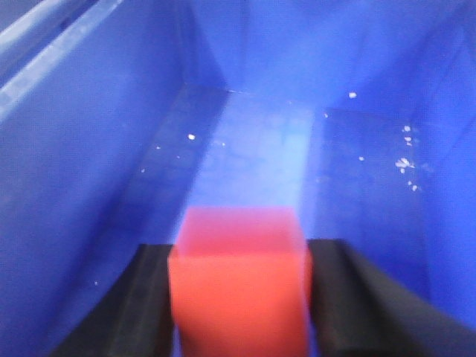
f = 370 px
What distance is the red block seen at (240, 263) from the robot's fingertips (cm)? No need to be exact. 3 cm
